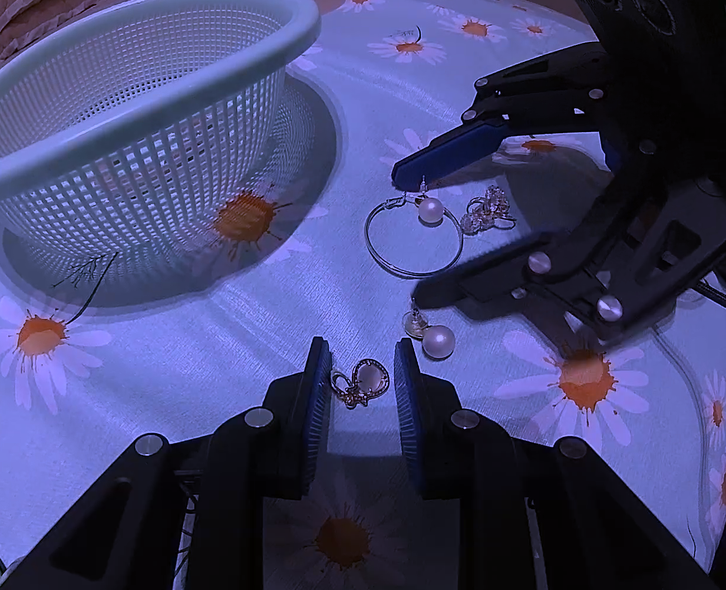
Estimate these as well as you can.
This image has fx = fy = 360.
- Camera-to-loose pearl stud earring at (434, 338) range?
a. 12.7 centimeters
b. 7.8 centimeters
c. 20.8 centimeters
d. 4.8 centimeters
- a. 12.7 centimeters
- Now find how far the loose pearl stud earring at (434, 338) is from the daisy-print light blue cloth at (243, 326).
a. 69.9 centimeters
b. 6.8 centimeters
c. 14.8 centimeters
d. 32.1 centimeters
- b. 6.8 centimeters
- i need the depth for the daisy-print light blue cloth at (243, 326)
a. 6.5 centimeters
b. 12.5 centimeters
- b. 12.5 centimeters
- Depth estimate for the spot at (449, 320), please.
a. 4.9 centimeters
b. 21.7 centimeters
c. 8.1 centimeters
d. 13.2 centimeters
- d. 13.2 centimeters
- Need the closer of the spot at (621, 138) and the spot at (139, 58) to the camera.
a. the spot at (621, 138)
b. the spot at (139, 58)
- a. the spot at (621, 138)
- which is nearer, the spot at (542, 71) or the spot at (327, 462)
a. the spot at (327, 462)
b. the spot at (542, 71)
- a. the spot at (327, 462)
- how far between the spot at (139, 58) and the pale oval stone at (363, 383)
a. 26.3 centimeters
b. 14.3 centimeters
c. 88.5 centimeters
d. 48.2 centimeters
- a. 26.3 centimeters
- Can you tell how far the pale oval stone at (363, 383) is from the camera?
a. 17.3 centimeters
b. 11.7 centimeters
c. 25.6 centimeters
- b. 11.7 centimeters
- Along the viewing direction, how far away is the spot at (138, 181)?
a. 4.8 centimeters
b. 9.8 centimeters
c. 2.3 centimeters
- b. 9.8 centimeters
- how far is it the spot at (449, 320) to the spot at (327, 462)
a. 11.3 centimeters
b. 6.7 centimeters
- b. 6.7 centimeters
